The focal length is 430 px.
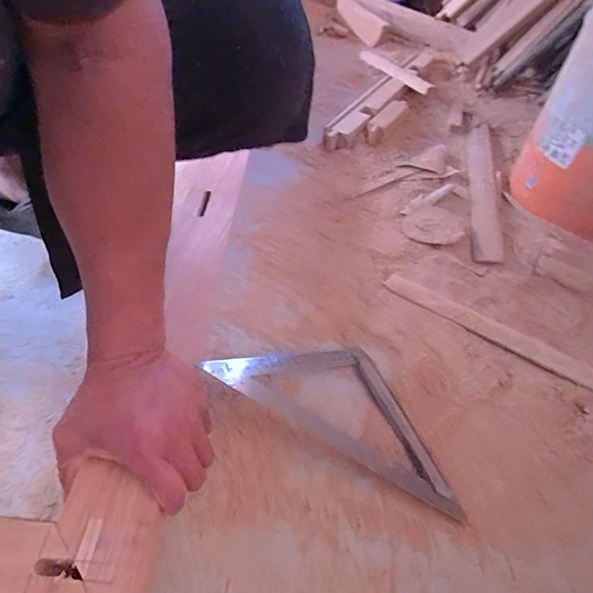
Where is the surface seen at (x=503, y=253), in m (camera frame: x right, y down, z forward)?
(0.340, -0.071, 0.708)

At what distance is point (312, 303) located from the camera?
0.588 m

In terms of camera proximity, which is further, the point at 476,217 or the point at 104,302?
the point at 476,217

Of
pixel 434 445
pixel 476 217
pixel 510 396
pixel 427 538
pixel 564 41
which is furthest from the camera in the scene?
pixel 564 41

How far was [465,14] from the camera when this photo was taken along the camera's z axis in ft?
5.327

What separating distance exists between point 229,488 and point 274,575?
0.083 metres

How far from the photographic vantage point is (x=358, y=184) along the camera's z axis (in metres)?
0.796

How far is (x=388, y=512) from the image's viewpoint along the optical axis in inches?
16.15

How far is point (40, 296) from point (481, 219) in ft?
2.320

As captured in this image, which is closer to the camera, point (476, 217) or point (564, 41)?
point (476, 217)

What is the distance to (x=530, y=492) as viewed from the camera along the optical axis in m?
0.439

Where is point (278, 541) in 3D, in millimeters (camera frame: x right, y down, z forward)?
(-16, 220, 388)

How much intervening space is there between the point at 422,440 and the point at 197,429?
241mm

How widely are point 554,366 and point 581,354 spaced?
0.046m

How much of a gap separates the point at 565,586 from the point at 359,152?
2.480 feet

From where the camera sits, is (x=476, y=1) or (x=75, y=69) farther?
(x=476, y=1)

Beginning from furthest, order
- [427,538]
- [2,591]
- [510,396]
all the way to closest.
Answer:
[510,396] > [427,538] > [2,591]

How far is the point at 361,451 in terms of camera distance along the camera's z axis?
17.37 inches

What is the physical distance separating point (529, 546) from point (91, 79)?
517 mm

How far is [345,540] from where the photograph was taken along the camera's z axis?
1.296 ft

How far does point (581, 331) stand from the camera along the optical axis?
588mm

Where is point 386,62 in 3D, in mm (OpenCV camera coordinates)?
(255, -666, 1226)

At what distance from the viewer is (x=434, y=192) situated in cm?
80.8
